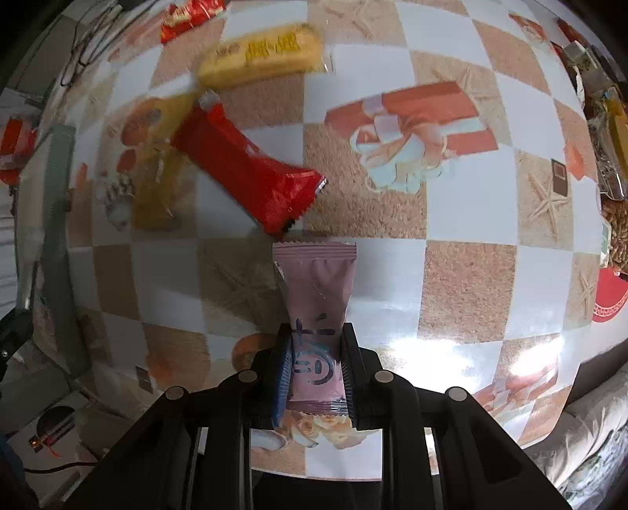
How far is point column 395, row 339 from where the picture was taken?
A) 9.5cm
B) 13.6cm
B) 13.6cm
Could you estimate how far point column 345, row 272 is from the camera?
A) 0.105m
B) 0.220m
A) 0.105m
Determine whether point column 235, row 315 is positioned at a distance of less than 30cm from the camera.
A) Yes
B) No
A) Yes
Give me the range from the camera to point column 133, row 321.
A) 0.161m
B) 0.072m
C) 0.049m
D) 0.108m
A) 0.161m
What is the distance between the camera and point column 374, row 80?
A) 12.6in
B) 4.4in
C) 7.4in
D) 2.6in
B) 4.4in
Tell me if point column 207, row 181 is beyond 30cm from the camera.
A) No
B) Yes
A) No
